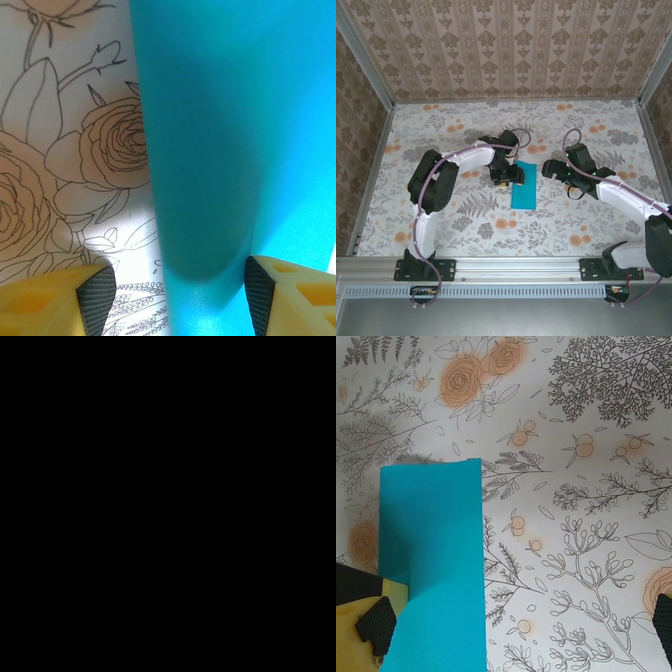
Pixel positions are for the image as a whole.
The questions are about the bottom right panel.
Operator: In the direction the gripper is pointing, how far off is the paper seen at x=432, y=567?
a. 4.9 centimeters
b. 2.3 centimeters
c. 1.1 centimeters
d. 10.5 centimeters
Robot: d.
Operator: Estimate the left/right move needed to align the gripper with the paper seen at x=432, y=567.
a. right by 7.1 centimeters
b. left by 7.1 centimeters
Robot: b.
